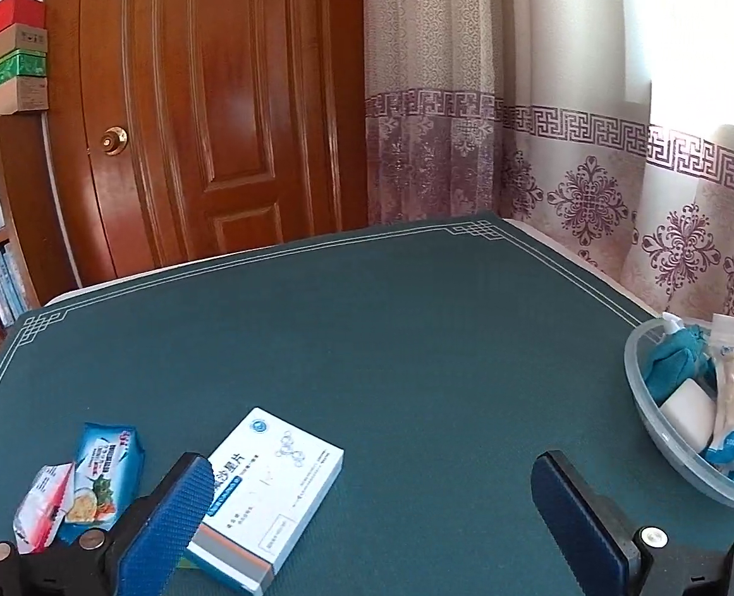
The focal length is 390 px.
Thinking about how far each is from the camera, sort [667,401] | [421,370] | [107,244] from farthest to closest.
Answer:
[107,244]
[421,370]
[667,401]

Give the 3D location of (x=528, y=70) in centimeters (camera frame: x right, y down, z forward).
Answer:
(26.5, -39.4, 53.7)

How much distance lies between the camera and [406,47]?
561mm

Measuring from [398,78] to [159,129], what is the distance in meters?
0.588

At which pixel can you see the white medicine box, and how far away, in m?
(272,498), 0.176 m

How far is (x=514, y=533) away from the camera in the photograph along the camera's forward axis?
0.575 feet

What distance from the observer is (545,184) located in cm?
54.2

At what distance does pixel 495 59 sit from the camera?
53.5 cm

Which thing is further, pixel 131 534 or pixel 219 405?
pixel 219 405

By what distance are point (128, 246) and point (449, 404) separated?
0.950 m

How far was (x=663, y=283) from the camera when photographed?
37.7 centimetres

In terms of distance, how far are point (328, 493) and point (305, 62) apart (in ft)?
3.181

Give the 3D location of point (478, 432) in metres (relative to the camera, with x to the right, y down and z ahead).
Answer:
(0.075, 0.090, 0.244)

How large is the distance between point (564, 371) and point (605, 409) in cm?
5.0

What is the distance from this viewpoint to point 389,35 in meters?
0.605

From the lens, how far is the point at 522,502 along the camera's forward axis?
0.631 ft

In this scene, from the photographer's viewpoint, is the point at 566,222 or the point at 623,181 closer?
the point at 623,181

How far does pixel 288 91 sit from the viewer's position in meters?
0.870
